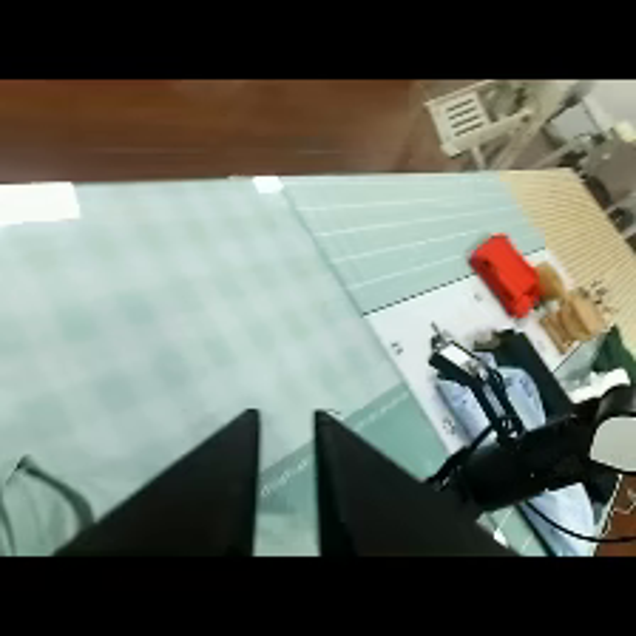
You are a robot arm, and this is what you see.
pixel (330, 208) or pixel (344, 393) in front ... pixel (344, 393)
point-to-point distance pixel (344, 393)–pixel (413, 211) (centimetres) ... 61.4
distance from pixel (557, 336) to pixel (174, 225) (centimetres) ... 105.4
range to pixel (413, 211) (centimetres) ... 137.3
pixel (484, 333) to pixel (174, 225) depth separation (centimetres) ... 47.1
